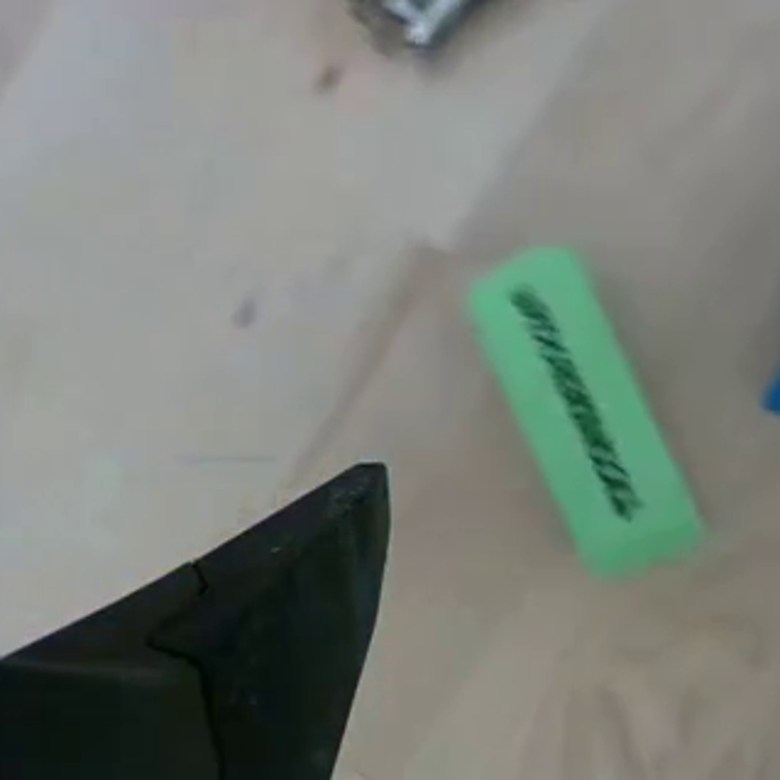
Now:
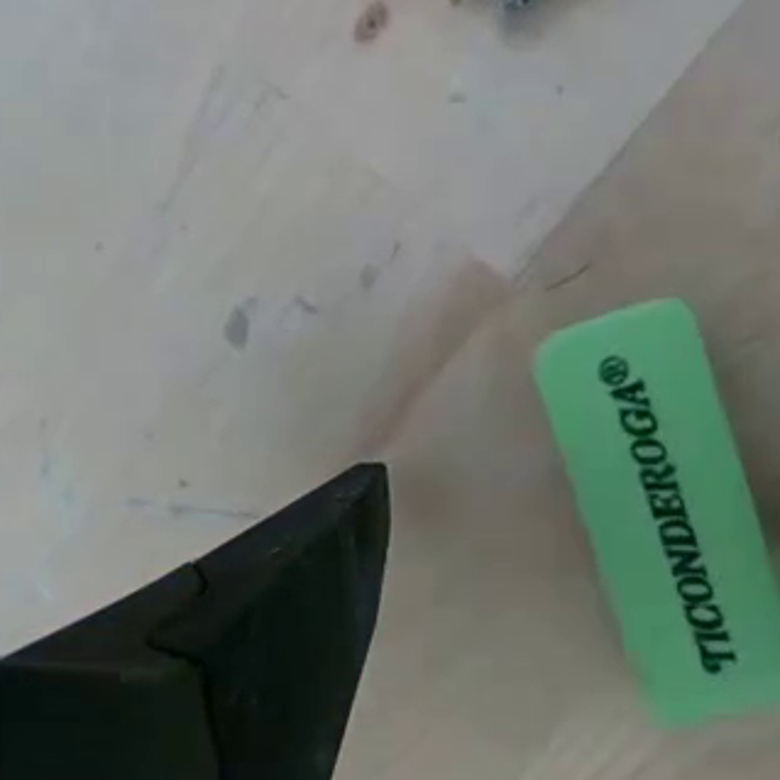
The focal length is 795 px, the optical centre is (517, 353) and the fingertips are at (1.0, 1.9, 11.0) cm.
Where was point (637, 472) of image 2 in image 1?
[547, 368]
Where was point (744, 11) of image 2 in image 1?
[591, 44]
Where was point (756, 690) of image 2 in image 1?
[658, 527]
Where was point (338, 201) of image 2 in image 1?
[312, 210]
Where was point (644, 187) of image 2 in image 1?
[534, 175]
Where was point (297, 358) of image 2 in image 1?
[291, 329]
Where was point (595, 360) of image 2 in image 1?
[507, 290]
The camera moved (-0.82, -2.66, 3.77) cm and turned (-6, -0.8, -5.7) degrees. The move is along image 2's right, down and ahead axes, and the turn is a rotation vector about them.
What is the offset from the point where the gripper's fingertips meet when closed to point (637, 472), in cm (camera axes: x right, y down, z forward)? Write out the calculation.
Same point in image 1: (547, 368)
Lens distortion: small
Corrected for the turn = (547, 368) rotated by (6, 0.8, 5.7) degrees = (561, 288)
Disparity in y = 288 − 472 = -184 px
Pixels from centre = 288 − 353 = -65 px
Depth = (focal length × move down − pixels from centre × move ahead) / disparity = (795 × (-2.66) − (-65) × 3.77) / (-184) = (-2114.7 − (-245.05)) / (-184) = -1869.65 / (-184) = 10.2 cm
Right of the camera = (x − centre x) × depth / focal length = (637 − 517) × 10.2 / 795 = 1.5 cm
Down from the camera = (y − centre y) × depth / focal length = (472 − 353) × 10.2 / 795 = 1.5 cm
Offset = (right, down, depth) − fingertips = (1.5, 1.5, 10.2) − (1.0, 1.9, 11.0) = (0.5, -0.4, -0.8) cm
Between the fingers? yes
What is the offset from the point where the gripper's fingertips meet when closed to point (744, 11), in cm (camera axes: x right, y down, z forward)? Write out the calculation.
Same point in image 1: (591, 44)
Lens distortion: small
Corrected for the turn = (591, 44) rotated by (6, 0.8, 5.7) degrees = (642, -47)
Disparity in x = 642 − 744 = -102 px
Pixels from centre = 642 − 517 = 125 px
Depth = (focal length × move right − pixels from centre × move ahead) / disparity = (795 × (-0.82) − 125 × 3.77) / (-102) = (-651.9 − 471.25) / (-102) = -1123.15 / (-102) = 11.0 cm
Right of the camera = (x − centre x) × depth / focal length = (744 − 517) × 11.0 / 795 = 3.1 cm
Down from the camera = (y − centre y) × depth / focal length = (11 − 353) × 11.0 / 795 = -4.7 cm
Offset = (right, down, depth) − fingertips = (3.1, -4.7, 11.0) − (1.0, 1.9, 11.0) = (2.1, -6.6, 0.0) cm
Between the fingers? no
